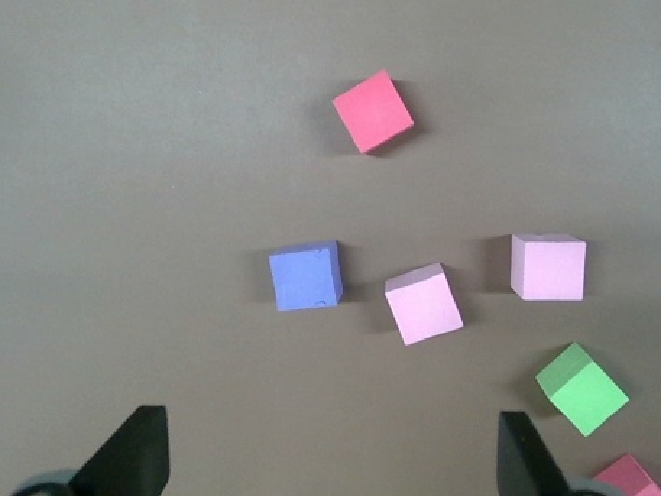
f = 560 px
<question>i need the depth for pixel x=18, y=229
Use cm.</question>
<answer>66.0 cm.</answer>
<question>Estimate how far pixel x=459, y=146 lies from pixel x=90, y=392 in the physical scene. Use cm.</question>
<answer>51.3 cm.</answer>
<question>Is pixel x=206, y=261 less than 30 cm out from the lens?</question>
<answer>Nope.</answer>
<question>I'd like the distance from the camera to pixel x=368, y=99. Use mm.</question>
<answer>537 mm.</answer>
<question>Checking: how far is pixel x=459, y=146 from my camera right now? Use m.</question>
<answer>0.590 m.</answer>
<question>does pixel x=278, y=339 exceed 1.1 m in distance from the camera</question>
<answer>Nope.</answer>
